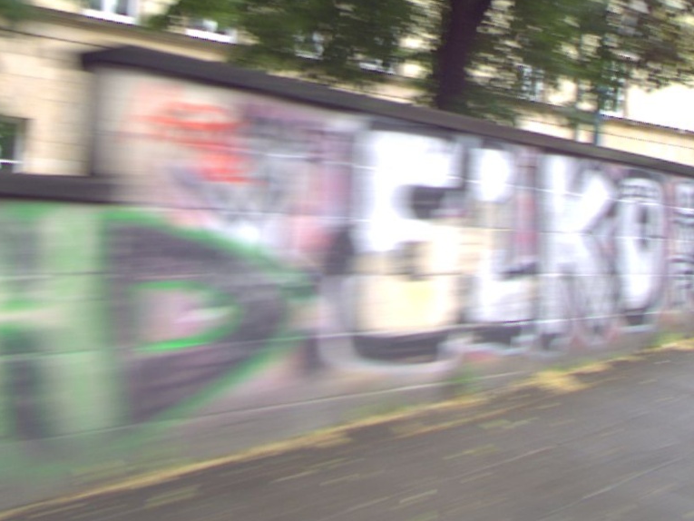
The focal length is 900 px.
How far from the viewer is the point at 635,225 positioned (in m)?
7.40

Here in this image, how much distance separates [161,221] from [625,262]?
14.8 feet

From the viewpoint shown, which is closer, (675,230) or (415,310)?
(415,310)

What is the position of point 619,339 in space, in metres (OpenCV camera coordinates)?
(2.12, 0.59, 7.31)

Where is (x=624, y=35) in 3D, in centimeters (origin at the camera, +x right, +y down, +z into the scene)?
(256, -201, 846)

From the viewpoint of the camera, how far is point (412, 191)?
205 inches

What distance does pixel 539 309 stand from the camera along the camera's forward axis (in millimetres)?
6405

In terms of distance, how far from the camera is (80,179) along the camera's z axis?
3538 mm

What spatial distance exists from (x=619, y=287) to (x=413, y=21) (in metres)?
4.53

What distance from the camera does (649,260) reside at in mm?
7654

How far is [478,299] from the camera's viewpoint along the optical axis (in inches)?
229

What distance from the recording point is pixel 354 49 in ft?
30.8

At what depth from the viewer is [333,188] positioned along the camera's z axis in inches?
186

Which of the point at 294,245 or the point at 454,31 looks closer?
the point at 294,245

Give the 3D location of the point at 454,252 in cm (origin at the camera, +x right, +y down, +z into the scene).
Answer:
(64, -5, 558)

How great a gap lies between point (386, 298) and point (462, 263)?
2.49 feet

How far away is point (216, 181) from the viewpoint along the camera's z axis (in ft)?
13.5

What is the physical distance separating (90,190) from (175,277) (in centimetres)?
61

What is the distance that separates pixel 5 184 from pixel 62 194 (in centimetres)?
23

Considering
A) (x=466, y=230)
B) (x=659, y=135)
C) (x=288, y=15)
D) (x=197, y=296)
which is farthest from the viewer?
(x=659, y=135)

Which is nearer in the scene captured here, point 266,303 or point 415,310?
point 266,303

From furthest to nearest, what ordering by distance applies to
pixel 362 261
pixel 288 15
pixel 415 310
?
pixel 288 15 > pixel 415 310 > pixel 362 261

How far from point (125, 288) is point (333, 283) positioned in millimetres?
1271
